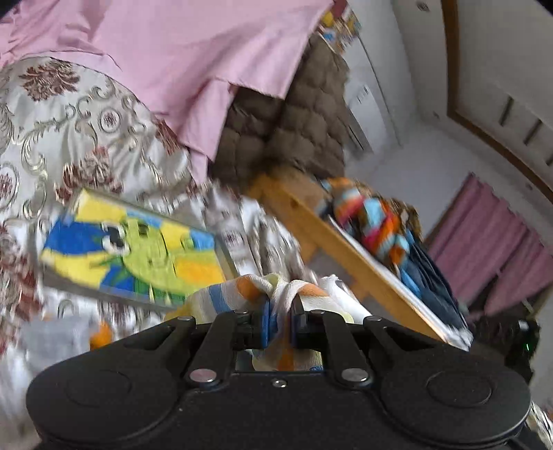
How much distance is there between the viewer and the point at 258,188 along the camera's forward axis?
84.9cm

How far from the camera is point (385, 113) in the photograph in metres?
2.136

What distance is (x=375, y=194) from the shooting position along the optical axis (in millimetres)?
764

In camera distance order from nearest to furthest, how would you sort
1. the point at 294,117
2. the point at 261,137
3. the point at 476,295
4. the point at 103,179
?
the point at 103,179
the point at 294,117
the point at 261,137
the point at 476,295

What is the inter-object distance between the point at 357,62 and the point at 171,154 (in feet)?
5.123

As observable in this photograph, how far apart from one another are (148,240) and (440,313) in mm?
769

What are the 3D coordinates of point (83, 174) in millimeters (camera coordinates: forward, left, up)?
(395, 393, 129)

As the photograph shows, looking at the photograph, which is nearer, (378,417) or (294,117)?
(378,417)

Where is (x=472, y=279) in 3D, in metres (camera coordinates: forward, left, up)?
(2.166, -2.044, -0.422)

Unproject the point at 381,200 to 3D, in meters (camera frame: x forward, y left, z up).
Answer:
(0.748, -0.312, 0.119)

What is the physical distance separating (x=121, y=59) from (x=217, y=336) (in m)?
0.950

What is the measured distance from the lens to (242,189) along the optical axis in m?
0.852

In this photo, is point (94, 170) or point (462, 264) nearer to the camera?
point (94, 170)

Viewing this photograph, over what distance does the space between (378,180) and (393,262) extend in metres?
2.518

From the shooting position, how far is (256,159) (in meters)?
0.812

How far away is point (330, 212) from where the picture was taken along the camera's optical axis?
30.92 inches

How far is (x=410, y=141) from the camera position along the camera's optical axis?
9.027ft

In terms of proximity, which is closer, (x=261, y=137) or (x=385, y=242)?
(x=385, y=242)

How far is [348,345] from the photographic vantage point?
76mm

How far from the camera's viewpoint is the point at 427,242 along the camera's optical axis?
8.363 ft

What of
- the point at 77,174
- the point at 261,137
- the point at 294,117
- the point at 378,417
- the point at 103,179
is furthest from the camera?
the point at 261,137

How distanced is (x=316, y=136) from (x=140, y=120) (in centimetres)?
51.7

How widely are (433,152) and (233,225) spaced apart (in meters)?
2.953
